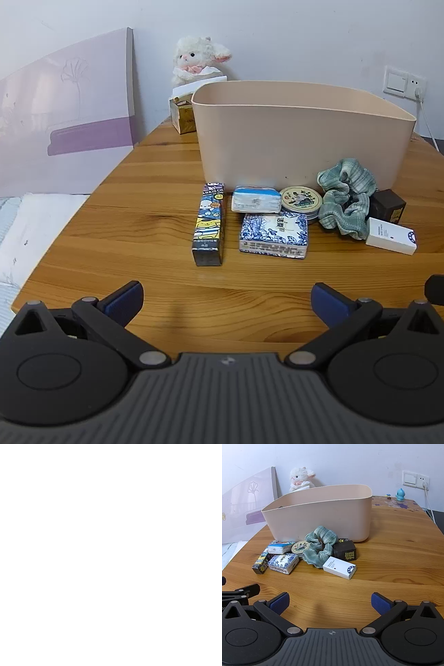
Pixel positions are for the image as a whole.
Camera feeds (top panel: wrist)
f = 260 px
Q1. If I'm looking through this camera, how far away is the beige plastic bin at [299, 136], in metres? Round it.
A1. The beige plastic bin at [299, 136] sits 0.26 metres from the camera.

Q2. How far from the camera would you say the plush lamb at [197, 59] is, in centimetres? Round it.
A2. The range from the camera to the plush lamb at [197, 59] is 57 centimetres.

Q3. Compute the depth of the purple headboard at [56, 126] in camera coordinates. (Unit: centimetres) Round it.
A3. In this image, the depth of the purple headboard at [56, 126] is roughly 73 centimetres.

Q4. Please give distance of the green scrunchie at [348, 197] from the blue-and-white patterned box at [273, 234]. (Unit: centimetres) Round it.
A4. The 3D distance between the green scrunchie at [348, 197] and the blue-and-white patterned box at [273, 234] comes to 11 centimetres.

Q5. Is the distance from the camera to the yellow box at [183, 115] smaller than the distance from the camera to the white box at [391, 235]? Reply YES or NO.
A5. NO

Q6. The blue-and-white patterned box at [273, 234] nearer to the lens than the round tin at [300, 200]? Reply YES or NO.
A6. YES

